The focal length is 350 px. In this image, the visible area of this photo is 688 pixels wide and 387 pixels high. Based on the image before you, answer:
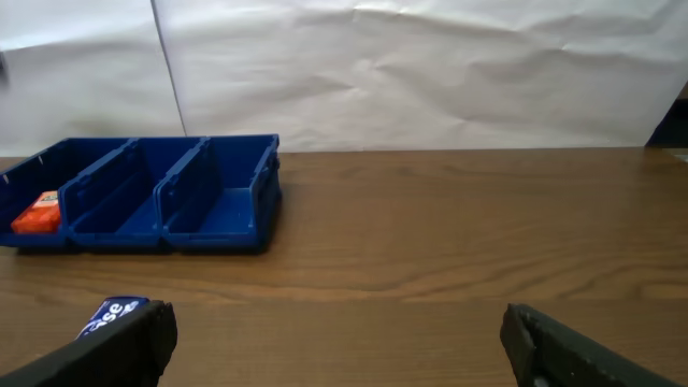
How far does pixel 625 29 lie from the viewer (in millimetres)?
490

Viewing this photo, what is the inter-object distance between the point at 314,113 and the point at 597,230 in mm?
407

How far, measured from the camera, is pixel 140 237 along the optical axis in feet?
1.177

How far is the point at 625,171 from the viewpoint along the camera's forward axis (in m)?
0.524

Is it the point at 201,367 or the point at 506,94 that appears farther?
the point at 506,94

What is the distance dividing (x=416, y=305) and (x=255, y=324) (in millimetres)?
141

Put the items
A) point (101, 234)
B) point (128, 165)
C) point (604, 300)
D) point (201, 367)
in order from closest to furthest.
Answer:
point (201, 367) → point (604, 300) → point (101, 234) → point (128, 165)

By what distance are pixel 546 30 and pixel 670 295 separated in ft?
1.207

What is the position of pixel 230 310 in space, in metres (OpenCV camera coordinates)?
(-0.100, 0.101, 0.314)

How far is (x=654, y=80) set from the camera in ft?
1.729

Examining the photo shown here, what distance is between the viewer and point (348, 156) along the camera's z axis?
1.947 feet

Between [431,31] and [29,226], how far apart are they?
0.542 m

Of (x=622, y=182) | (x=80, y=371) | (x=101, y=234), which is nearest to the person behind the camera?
(x=80, y=371)

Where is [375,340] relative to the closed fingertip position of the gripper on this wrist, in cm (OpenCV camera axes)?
(2.7, 8.5, 18.3)

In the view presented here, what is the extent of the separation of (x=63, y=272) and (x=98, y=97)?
320 mm

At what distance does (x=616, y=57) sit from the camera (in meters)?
0.510

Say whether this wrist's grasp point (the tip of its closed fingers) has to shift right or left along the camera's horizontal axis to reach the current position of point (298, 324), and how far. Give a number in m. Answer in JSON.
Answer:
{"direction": "left", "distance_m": 0.037}

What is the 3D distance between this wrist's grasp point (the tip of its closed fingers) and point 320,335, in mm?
206

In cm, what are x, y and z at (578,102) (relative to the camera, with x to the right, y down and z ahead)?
(37.0, -14.7, 54.5)

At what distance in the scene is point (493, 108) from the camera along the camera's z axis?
0.550 metres

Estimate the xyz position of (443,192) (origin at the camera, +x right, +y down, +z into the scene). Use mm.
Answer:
(139, -5, 483)

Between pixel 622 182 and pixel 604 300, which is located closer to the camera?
pixel 604 300

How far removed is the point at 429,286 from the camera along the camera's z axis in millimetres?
331

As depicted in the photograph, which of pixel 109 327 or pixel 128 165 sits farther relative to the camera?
pixel 128 165

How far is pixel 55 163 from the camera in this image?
43.8 centimetres

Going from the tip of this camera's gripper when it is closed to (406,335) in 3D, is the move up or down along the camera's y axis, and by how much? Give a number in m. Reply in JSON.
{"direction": "down", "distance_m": 0.082}

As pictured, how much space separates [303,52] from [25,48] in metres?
0.419
